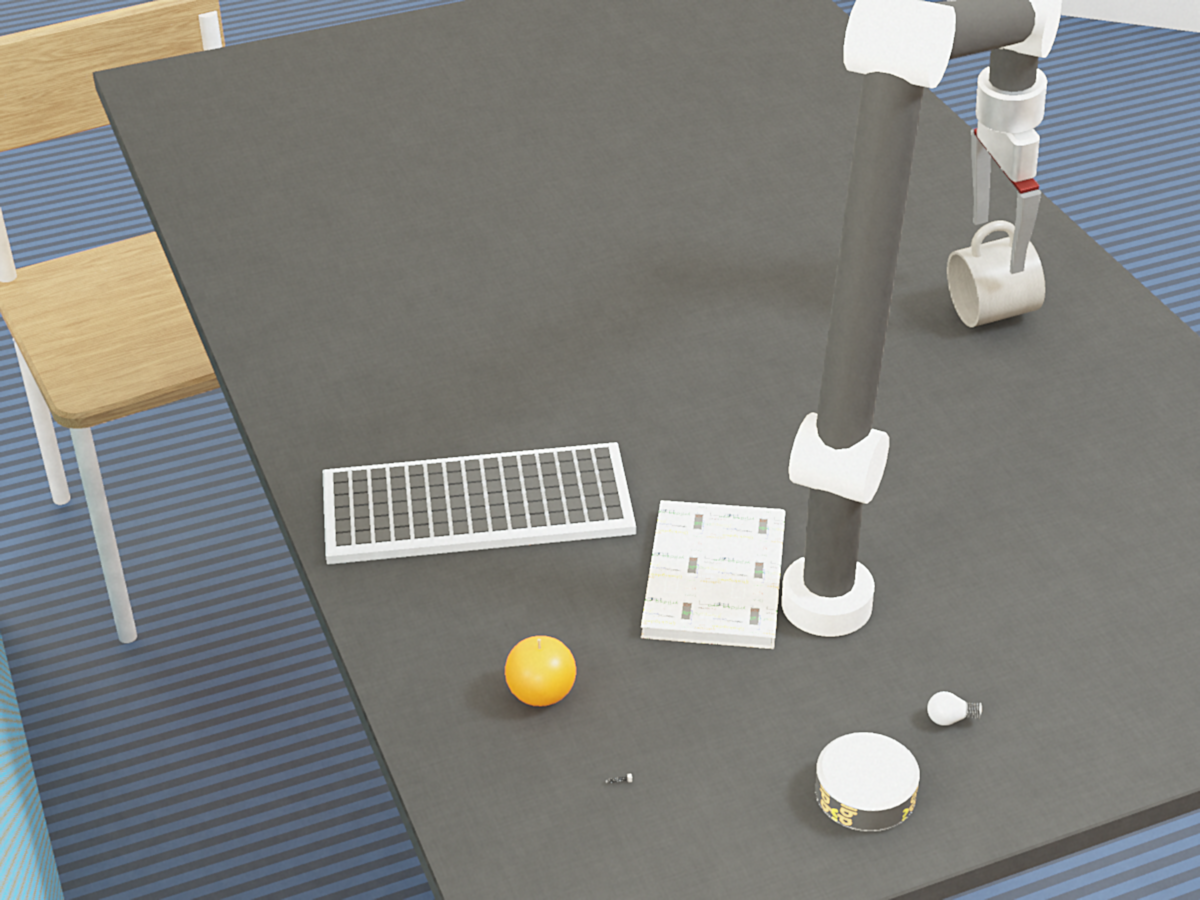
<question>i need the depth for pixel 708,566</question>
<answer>188 centimeters</answer>
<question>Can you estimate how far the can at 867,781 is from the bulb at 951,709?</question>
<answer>12 centimeters</answer>
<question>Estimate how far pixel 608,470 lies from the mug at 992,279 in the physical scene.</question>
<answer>49 centimeters</answer>
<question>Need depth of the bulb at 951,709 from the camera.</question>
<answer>172 centimeters</answer>
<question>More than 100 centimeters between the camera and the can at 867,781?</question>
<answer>yep</answer>
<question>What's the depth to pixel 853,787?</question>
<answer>164 centimeters</answer>
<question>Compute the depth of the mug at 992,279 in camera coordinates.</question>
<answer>214 centimeters</answer>
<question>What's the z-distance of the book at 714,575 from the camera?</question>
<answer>187 centimeters</answer>
